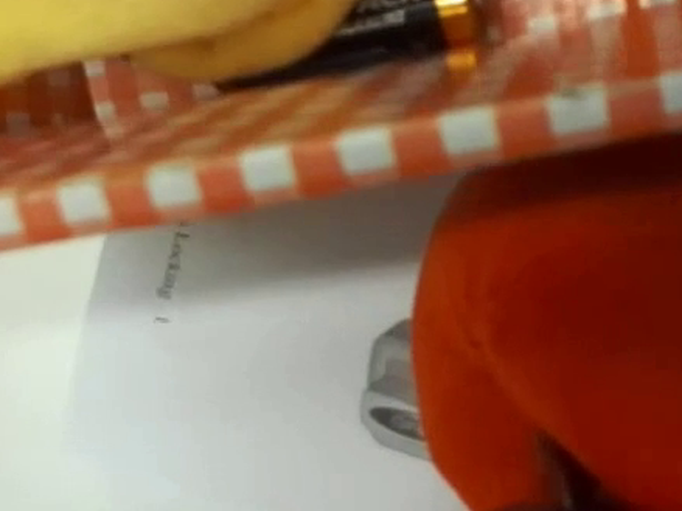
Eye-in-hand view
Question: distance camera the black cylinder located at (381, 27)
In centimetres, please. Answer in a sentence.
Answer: The depth is 18.4 cm.

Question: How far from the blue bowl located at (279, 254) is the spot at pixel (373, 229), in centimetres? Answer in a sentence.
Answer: I can't see the blue bowl here.

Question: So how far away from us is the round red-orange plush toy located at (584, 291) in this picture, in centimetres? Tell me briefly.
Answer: Roughly 13.4 cm from the viewpoint.

